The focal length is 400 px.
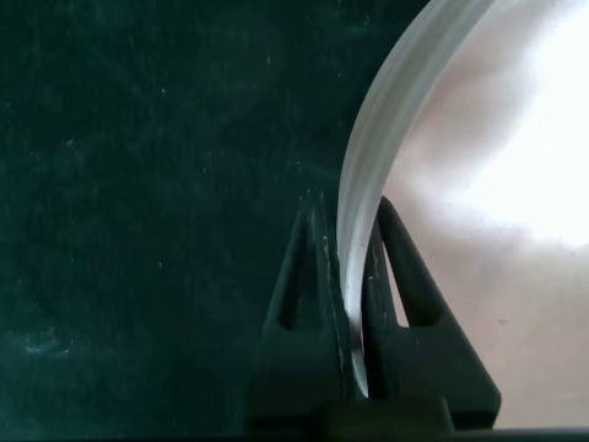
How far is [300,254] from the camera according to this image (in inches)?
3.76

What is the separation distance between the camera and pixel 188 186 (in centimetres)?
14.3

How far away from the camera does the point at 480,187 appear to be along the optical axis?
0.419 ft

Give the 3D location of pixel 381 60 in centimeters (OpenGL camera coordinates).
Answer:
(2.8, 5.1, -12.6)

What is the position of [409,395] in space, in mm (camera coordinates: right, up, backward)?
(19, -29, -64)

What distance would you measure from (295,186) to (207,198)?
0.032 meters

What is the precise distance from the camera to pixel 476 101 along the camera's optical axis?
4.50 inches

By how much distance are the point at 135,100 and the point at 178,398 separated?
0.146 metres

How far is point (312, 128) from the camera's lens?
0.135 m

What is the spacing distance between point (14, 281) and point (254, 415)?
0.140 metres

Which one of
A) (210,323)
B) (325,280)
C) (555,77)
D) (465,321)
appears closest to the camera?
(325,280)

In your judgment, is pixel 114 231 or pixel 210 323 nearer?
pixel 114 231

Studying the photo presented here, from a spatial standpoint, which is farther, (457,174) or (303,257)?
(457,174)

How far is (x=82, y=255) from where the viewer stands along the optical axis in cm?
15.4

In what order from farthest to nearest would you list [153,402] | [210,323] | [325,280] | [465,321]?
1. [153,402]
2. [210,323]
3. [465,321]
4. [325,280]

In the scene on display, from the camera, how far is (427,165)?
122 mm

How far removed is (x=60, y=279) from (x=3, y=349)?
50 mm

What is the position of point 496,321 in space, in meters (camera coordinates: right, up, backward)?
(0.073, -0.036, -0.140)

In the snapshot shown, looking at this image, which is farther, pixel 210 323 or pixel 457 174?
pixel 210 323

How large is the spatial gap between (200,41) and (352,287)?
8.7 centimetres

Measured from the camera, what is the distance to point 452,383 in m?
0.067

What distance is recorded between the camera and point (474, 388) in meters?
0.066

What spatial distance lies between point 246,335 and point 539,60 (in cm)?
15.2
